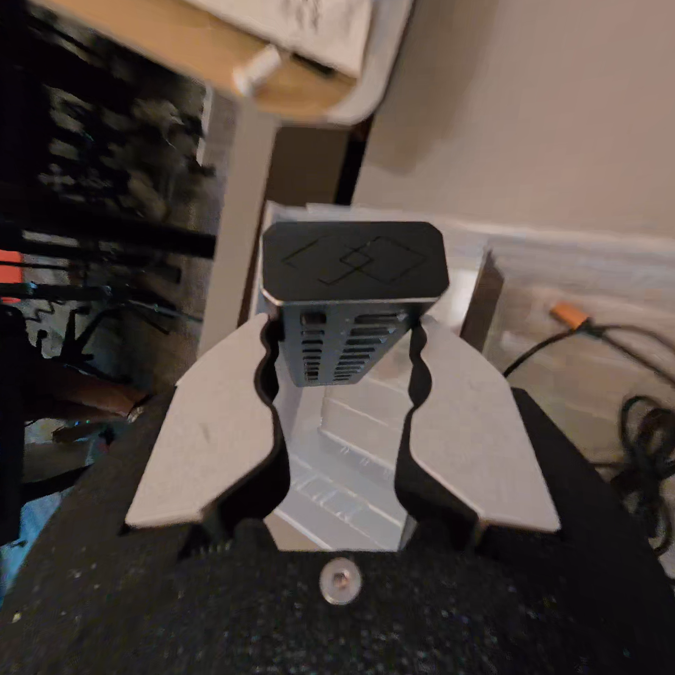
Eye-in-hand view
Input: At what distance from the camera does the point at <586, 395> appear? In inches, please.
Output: 8.7 in
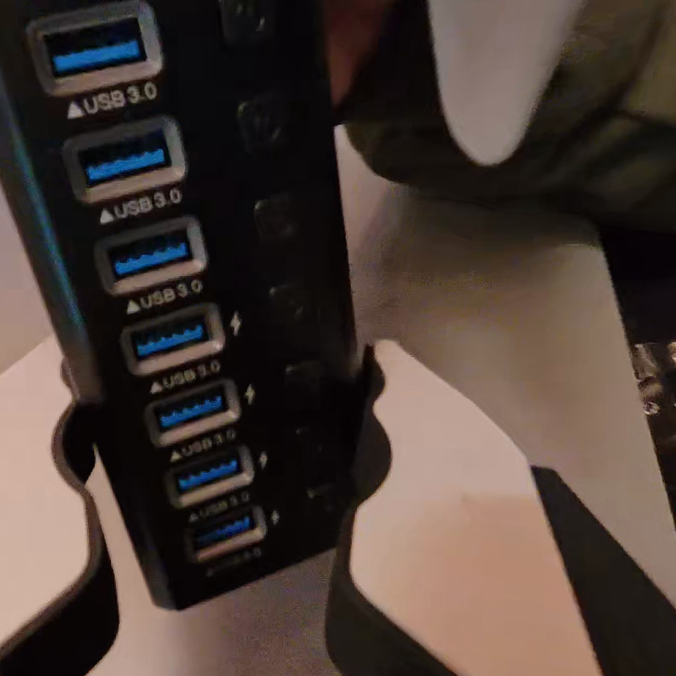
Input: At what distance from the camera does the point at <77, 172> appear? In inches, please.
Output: 3.1 in
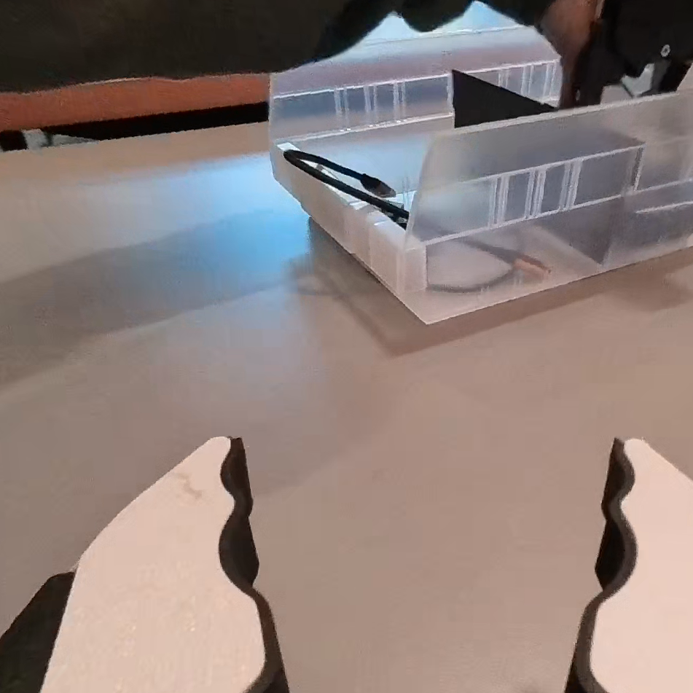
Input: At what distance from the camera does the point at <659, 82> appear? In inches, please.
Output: 15.8 in
